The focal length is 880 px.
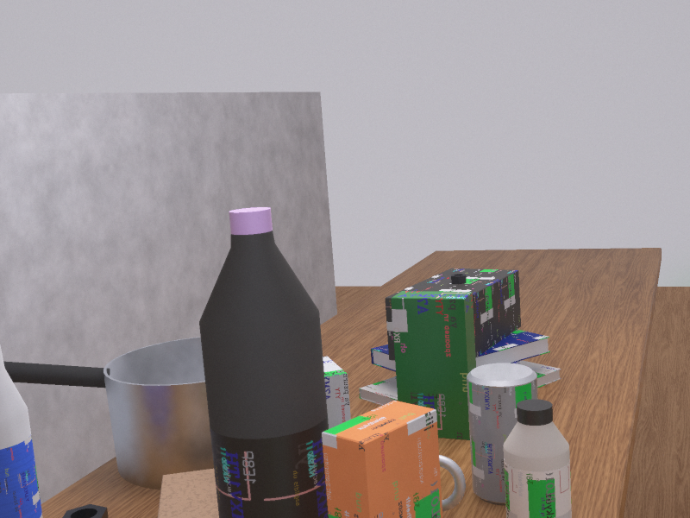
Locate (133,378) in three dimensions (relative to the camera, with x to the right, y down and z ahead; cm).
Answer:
(-25.2, 14.2, 104.5)

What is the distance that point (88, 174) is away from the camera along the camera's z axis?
4.794 ft

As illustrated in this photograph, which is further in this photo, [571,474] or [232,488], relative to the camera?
[571,474]

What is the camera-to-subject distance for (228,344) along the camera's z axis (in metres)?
0.606

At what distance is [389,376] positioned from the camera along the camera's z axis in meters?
1.257

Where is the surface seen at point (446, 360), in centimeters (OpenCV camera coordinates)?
(11.4, 11.4, 98.8)

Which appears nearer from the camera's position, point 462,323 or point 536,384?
point 536,384

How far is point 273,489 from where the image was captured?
61.9cm

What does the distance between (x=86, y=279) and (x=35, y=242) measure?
5.31 inches

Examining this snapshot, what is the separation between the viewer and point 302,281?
7.435ft

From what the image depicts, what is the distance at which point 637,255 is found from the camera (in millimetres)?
2060

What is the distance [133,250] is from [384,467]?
109.1 cm

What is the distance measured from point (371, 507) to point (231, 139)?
4.732 feet

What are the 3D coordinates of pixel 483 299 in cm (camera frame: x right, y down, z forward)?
(17.5, 5.1, 110.9)

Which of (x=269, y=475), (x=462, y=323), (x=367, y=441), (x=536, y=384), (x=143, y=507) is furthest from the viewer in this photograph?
(x=462, y=323)

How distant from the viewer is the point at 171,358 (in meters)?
1.082

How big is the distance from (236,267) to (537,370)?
26.62 inches

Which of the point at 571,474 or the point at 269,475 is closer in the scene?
the point at 269,475

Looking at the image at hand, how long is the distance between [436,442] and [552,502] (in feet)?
0.572

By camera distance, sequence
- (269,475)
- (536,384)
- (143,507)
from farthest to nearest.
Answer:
(143,507), (536,384), (269,475)

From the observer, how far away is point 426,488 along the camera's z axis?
0.611 meters

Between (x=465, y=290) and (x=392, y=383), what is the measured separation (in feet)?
0.560

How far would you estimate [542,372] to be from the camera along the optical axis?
117.7 cm
